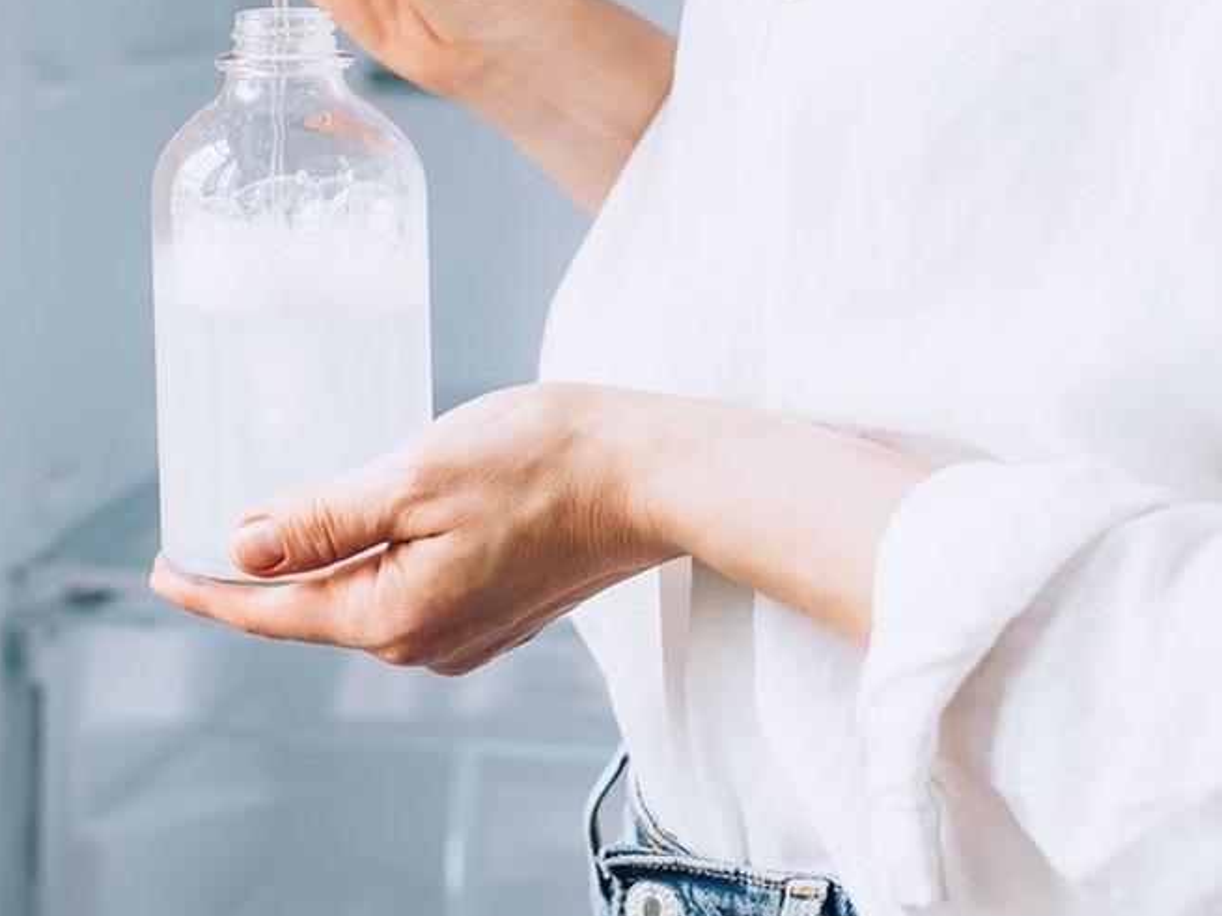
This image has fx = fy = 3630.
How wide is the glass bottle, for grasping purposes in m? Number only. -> 0.075
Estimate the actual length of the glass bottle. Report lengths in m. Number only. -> 0.157
